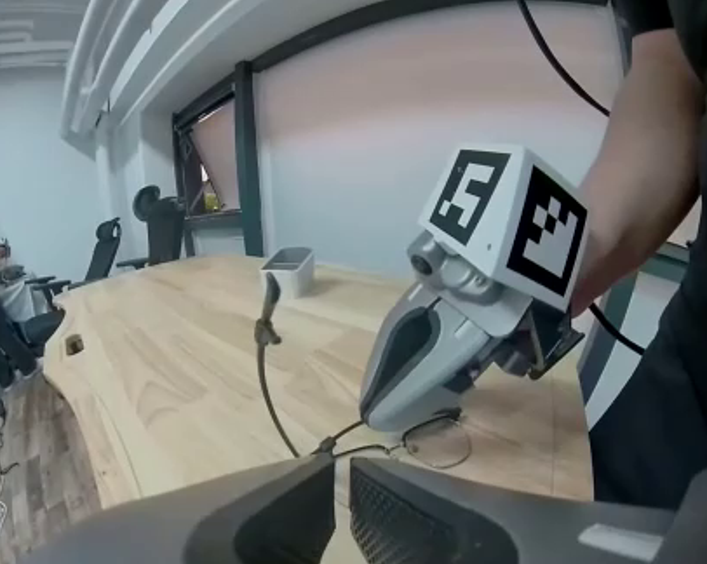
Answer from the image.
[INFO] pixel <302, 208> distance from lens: 138 cm
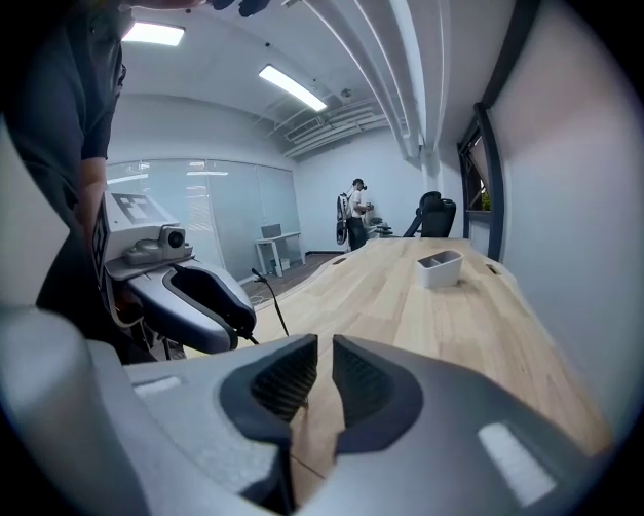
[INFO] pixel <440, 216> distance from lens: 109 cm
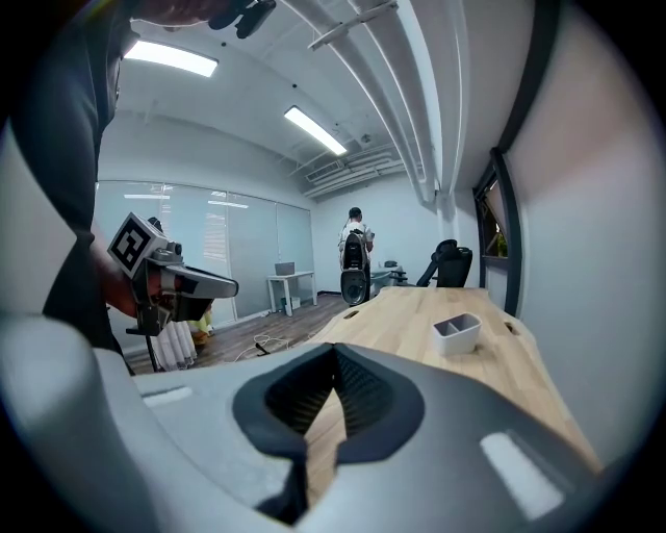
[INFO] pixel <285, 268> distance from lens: 303 cm
